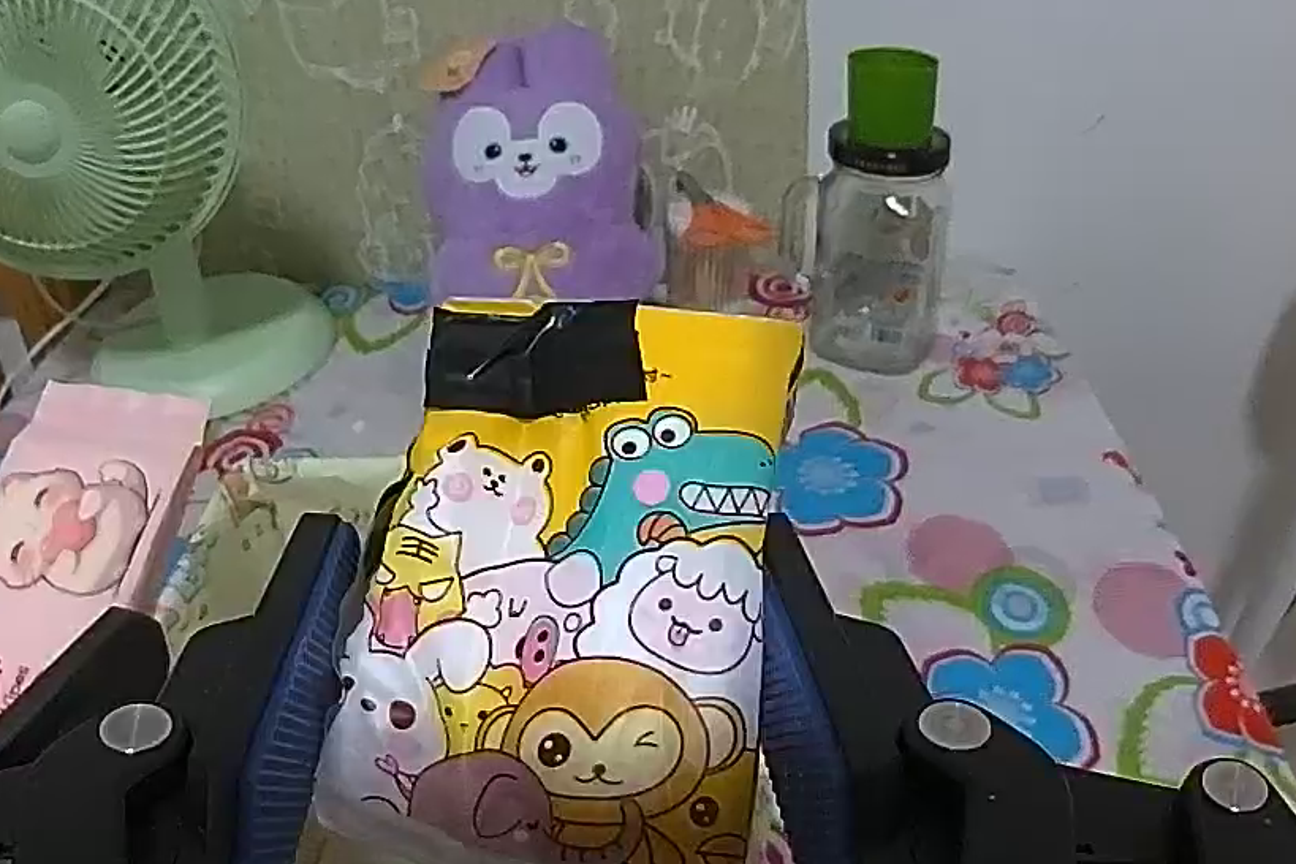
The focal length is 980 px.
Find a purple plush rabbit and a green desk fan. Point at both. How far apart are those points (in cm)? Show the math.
Purple plush rabbit: pixel (537, 141), depth ≈ 57.8 cm
Green desk fan: pixel (54, 54), depth ≈ 42.7 cm
Difference across the image ≈ 23.8 cm
Depth difference = 57.8 - 42.7 = 15.1 cm
Straight-line distance = sqrt(difference across the image^2 + depth difference^2) = sqrt(23.8^2 + 15.1^2) = 28.2 cm
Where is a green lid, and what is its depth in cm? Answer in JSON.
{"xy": [888, 76], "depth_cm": 49.3}
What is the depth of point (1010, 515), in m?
0.44
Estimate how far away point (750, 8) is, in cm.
61.3
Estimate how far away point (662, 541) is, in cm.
10.4
